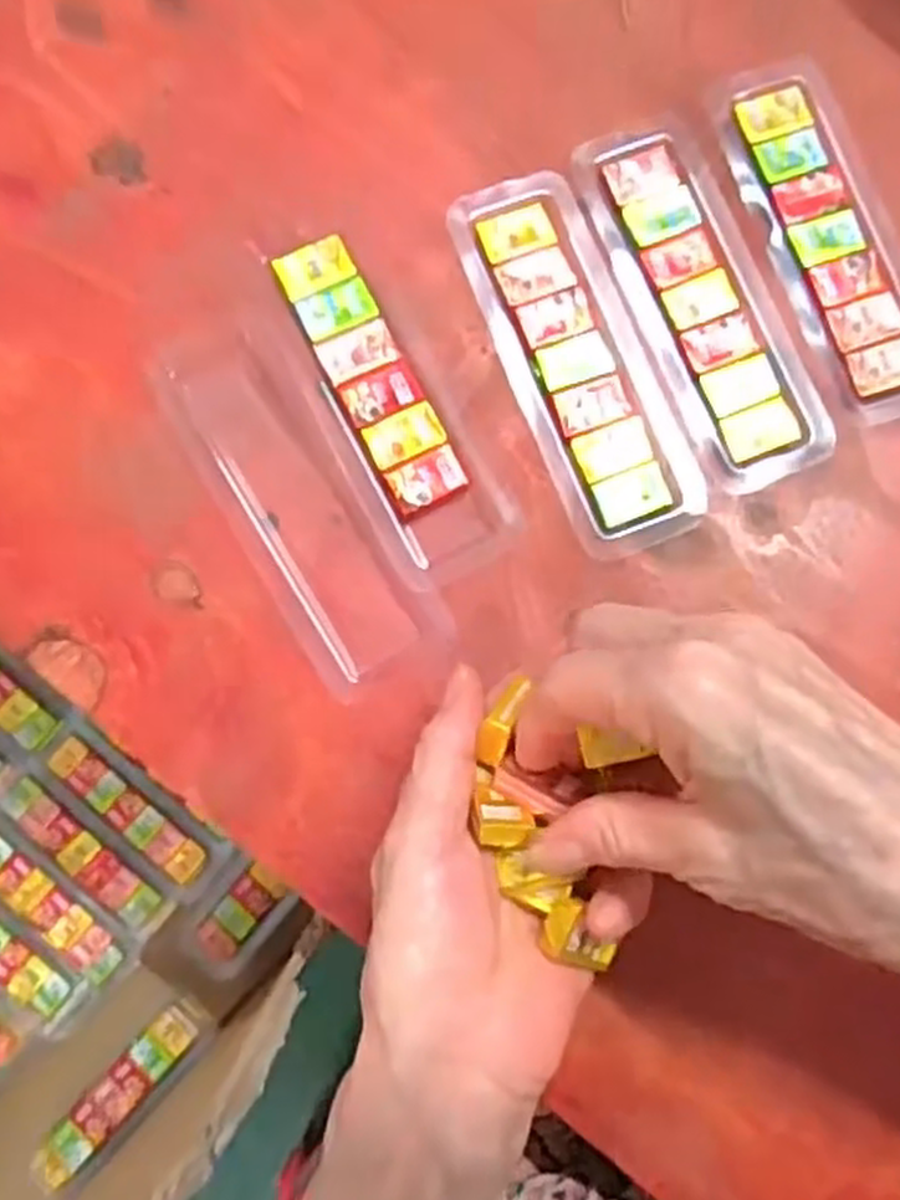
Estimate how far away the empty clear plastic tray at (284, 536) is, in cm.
32.2
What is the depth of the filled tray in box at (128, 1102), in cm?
61.2
